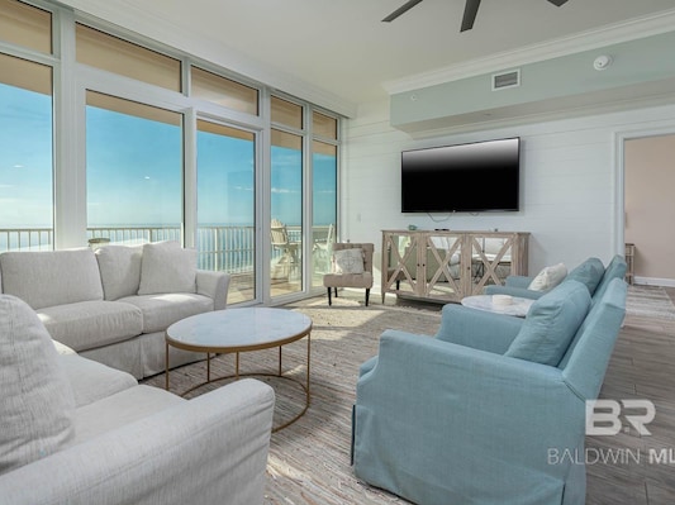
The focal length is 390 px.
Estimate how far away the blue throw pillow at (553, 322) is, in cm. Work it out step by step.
Edge pixels: (575, 280), (530, 361)
True span ≈ 31.7 cm
Span in pixels = √((575 − 530)² + (361 − 280)²) = 93 px
Distance = focal length × true span / span in pixels = 390 × 31.7 / 93 = 132.9 cm
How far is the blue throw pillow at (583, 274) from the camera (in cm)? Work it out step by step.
Edge pixels: (565, 279), (605, 268)
True span ≈ 23.6 cm
Span in pixels = √((605 − 565)² + (279 − 268)²) = 41 px
Distance = focal length × true span / span in pixels = 390 × 23.6 / 41 = 224.5 cm
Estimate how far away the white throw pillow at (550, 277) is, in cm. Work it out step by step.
Edge pixels: (528, 289), (566, 266)
True span ≈ 32.0 cm
Span in pixels = √((566 − 528)² + (289 − 266)²) = 44 px
Distance = focal length × true span / span in pixels = 390 × 32.0 / 44 = 283.6 cm
